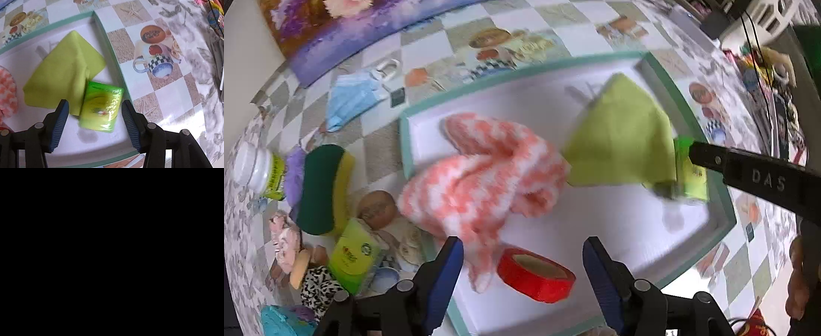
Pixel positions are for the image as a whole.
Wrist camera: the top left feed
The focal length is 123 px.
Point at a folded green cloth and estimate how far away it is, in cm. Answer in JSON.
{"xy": [64, 73], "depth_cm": 18.0}
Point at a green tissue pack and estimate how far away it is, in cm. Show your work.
Pixel: (102, 108)
Edge pixels: (82, 103), (118, 111)
Size in pixels = sqrt((118 - 82)^2 + (111 - 103)^2) = 37 px
Real size: about 4.7 cm
Distance from the camera = focal length * real size / size in pixels = 123 * 4.7 / 37 = 15.6 cm
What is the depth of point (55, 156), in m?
0.16
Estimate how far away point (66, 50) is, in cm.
19.0
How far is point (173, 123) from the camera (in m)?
0.16
